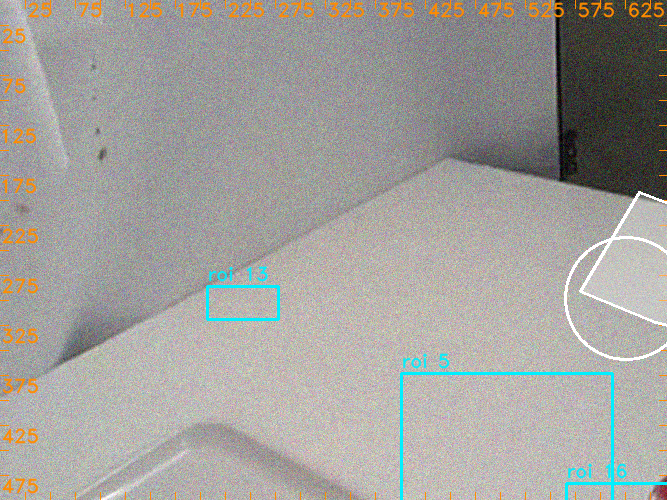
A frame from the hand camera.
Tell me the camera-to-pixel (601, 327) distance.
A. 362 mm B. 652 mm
B.
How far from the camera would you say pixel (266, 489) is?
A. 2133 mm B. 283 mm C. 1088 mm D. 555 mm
D.
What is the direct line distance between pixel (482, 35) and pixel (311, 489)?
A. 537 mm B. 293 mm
A.
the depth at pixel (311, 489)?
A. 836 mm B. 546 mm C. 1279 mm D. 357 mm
B.
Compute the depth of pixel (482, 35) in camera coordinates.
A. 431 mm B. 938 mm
B.
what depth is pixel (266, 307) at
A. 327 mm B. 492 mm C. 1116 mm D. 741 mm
D.
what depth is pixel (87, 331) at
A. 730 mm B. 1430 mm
A.
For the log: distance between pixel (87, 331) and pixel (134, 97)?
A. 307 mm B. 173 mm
B.
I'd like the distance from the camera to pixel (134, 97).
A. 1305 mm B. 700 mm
B.
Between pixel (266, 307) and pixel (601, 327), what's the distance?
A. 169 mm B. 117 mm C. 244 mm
C.
